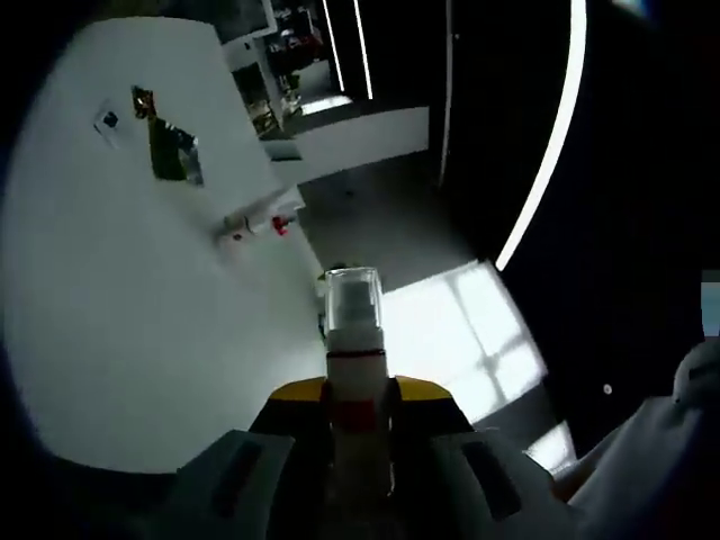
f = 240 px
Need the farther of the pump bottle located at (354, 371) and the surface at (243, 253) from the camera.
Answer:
The more distant is the surface at (243, 253).
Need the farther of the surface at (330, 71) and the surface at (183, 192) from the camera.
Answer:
The more distant is the surface at (330, 71).
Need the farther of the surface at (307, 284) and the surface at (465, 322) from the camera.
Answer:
The more distant is the surface at (465, 322).
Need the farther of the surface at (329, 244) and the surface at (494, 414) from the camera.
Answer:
The more distant is the surface at (329, 244).
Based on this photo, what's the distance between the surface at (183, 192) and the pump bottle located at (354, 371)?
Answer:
Close to 41cm.
